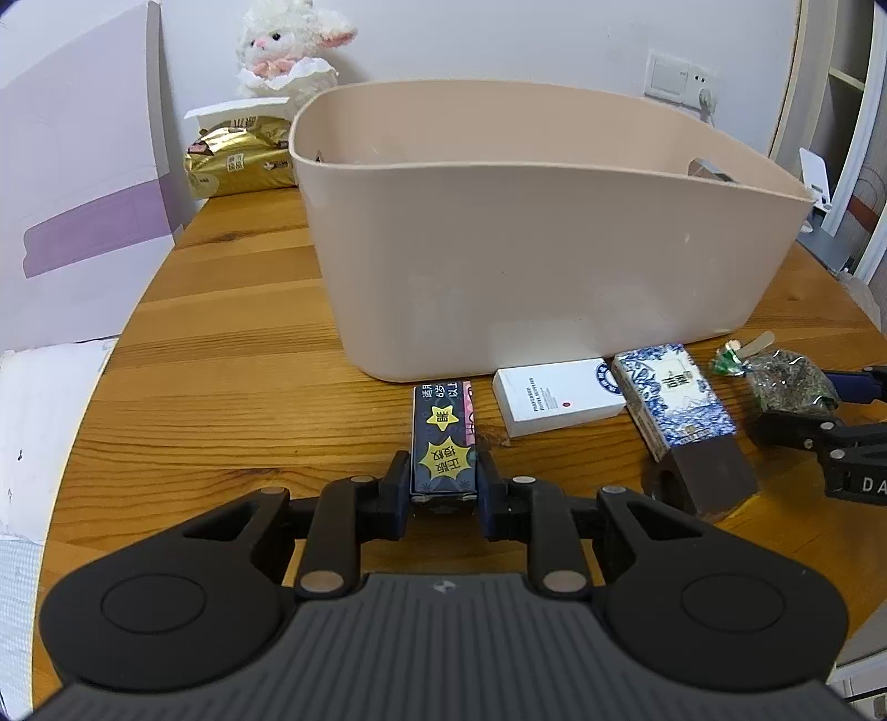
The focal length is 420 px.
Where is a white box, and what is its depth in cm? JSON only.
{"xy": [554, 394], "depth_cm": 19.0}
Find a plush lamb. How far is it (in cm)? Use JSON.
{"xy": [289, 50], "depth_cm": 36.9}
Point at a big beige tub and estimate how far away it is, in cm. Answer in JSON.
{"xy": [554, 266], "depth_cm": 15.2}
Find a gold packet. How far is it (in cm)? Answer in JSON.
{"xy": [239, 155], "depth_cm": 36.0}
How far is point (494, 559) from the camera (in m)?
0.150
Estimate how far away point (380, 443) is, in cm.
18.6
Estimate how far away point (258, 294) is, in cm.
26.3
